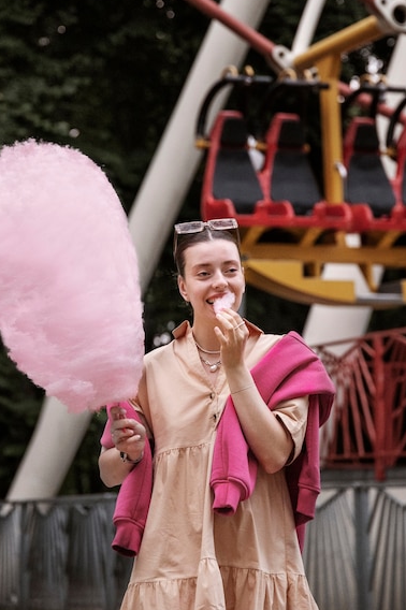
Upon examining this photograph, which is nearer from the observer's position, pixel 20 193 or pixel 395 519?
pixel 20 193

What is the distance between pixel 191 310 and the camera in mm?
3164

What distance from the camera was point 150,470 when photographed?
112 inches

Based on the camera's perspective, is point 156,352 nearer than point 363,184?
Yes

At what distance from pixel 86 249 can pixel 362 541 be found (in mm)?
3941

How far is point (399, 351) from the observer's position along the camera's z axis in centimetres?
956

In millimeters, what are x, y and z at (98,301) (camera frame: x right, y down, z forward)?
(-208, -7, 2687)

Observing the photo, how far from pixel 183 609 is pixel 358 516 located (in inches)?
149

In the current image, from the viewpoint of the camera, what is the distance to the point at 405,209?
8684 mm

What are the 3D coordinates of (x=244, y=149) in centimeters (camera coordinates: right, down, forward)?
(26, -96, 836)

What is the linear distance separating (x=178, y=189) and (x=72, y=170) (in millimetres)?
8794

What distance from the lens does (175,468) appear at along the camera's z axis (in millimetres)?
2789

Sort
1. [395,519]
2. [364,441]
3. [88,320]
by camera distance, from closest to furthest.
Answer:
[88,320] → [395,519] → [364,441]

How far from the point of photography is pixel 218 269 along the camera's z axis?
9.27ft

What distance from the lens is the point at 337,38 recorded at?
916cm

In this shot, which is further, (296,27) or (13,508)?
(296,27)

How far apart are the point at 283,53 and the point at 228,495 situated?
7.38 metres

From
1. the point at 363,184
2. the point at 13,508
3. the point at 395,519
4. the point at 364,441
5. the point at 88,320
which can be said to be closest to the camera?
the point at 88,320

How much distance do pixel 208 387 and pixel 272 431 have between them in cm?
24

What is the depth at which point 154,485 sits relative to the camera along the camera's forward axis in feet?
9.26

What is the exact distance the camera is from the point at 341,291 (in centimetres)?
908

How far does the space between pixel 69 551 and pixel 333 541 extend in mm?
3291

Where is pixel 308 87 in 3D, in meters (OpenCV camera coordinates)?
(0.70, -1.44, 8.92)
